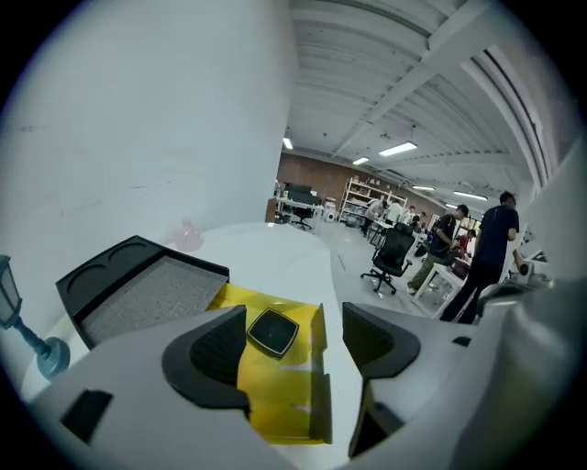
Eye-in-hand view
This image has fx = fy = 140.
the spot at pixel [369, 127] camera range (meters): 2.4
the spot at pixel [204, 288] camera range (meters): 0.2
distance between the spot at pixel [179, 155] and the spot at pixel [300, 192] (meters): 3.8
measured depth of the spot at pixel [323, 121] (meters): 2.8
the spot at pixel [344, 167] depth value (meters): 4.8
